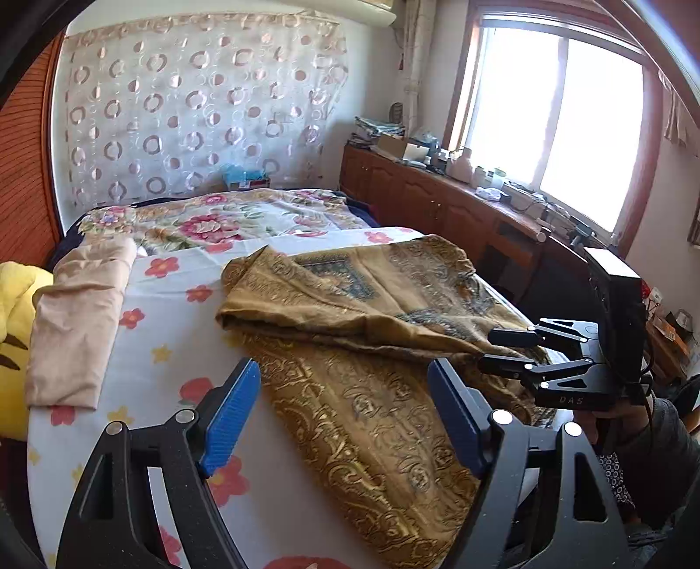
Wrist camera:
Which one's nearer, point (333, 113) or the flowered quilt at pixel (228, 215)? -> the flowered quilt at pixel (228, 215)
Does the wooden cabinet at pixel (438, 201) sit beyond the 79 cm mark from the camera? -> yes
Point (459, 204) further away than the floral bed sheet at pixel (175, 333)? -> yes
